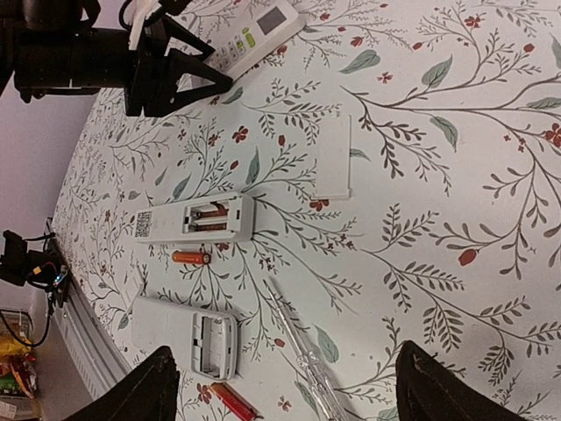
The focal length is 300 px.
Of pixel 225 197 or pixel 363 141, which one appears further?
pixel 225 197

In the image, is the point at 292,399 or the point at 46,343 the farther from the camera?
the point at 46,343

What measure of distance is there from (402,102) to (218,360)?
232 millimetres

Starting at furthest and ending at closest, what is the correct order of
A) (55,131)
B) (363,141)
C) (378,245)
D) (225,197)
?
(55,131)
(225,197)
(363,141)
(378,245)

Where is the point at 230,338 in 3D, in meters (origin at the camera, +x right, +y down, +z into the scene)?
(-0.037, 0.094, 0.202)

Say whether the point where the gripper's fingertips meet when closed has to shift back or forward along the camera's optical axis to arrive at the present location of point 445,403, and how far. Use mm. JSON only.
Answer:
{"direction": "back", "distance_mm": 37}

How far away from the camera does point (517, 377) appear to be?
10.6 centimetres

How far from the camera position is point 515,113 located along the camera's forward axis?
0.450 ft

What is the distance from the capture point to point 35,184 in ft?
1.861

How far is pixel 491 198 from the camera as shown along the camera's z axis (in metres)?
0.139

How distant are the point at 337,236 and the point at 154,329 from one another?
0.182 meters

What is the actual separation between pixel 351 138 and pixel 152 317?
0.739 feet

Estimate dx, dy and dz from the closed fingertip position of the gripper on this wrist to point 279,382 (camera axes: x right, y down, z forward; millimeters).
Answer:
(-3, 67, 89)

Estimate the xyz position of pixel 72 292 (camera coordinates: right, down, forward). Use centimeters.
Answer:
(-36.1, 14.4, 41.5)

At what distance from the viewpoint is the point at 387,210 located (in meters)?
0.173

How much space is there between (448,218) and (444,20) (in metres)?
0.155

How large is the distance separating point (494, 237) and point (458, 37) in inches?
5.66

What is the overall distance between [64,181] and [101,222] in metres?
0.324

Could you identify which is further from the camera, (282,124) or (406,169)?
(282,124)

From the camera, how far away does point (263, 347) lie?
0.642ft

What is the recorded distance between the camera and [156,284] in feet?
0.910

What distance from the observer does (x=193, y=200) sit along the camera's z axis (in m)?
0.241

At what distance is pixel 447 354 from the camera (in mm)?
132

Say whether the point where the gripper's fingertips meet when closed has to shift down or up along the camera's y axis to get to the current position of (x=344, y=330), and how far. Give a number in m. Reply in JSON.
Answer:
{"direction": "down", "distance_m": 0.021}

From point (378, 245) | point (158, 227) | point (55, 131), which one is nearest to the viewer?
point (378, 245)

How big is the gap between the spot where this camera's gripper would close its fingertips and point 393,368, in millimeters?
90

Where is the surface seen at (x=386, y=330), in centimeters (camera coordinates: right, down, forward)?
(6.0, 6.9, 15.5)
